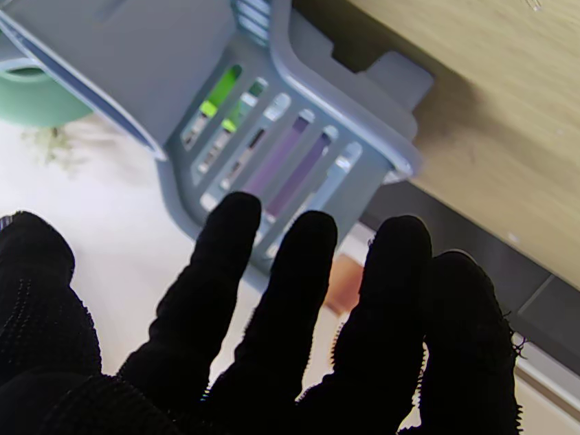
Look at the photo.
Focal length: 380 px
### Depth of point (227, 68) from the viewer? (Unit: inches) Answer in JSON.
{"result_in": 10.7}

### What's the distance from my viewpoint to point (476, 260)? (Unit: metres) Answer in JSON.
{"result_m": 0.607}

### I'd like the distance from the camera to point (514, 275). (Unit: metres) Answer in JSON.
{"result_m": 0.591}

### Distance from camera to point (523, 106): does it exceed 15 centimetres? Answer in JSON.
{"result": true}

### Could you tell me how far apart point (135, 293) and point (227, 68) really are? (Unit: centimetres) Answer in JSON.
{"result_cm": 57.3}

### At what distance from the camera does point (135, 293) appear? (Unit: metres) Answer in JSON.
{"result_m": 0.709}

